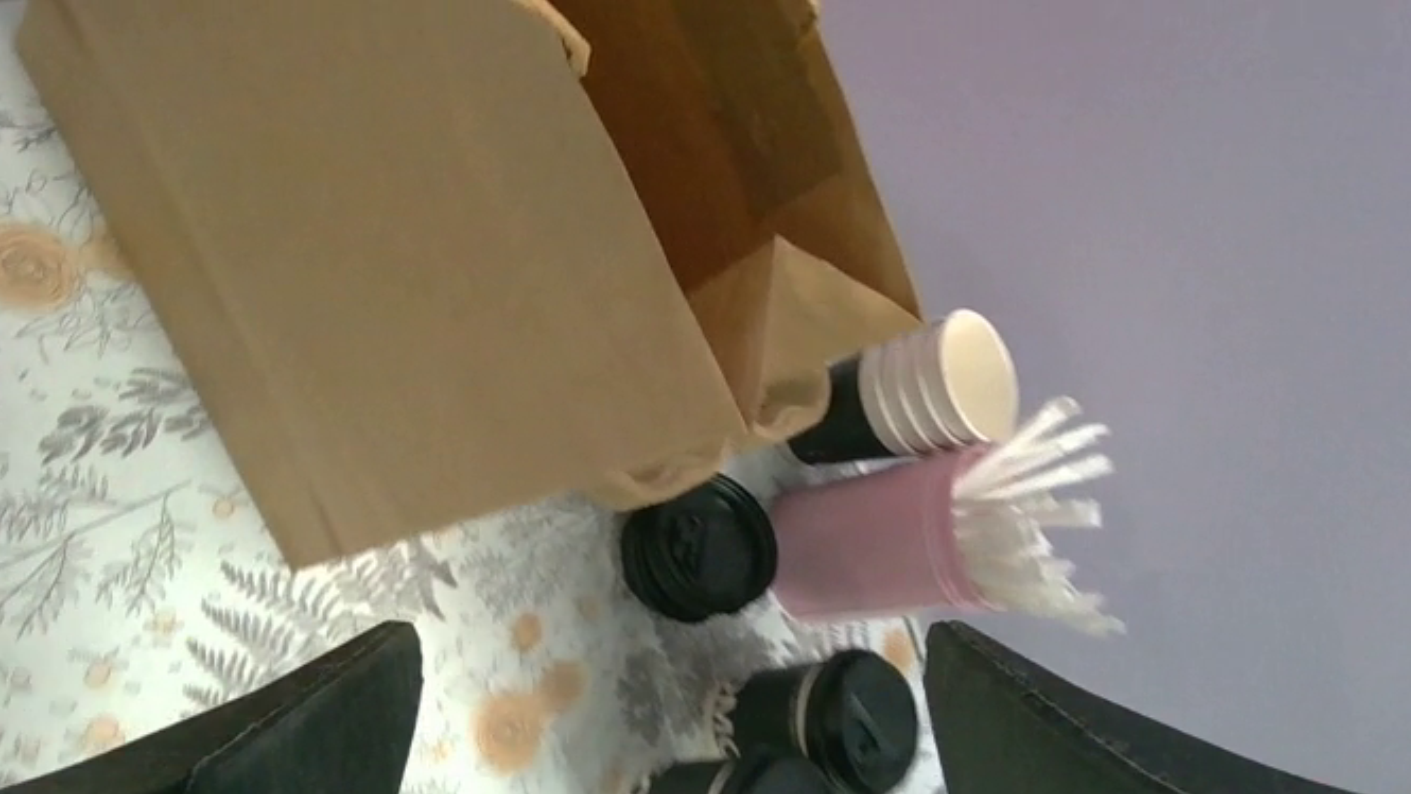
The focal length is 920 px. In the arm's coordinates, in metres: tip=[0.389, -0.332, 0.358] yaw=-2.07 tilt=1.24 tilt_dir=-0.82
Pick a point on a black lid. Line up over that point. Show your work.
Black lid: pixel (862, 718)
Going straight down, the gripper lands at: (155, 696)
Error right in the image: about 0.339 m
Error up in the image: about -0.005 m
Image right, in the arm's axes = (cos(yaw), sin(yaw)) = (cos(-2.07), sin(-2.07)) = (-0.479, -0.878)
Image up, in the arm's axes = (-sin(yaw), cos(yaw)) = (0.878, -0.479)
Move = error right * image right + error up * image up = 0.339 * (-0.479, -0.878) + (-0.005) * (0.878, -0.479) = (-0.167, -0.295) m
Target = tip + move = (0.389, -0.332) + (-0.167, -0.295) = (0.222, -0.627) m
Distance to move = sqrt((-0.167)^2 + (-0.295)^2) = 0.339 m
Lined up to begin with (within 0.02 m)? 0.339 >= 0.02, so no
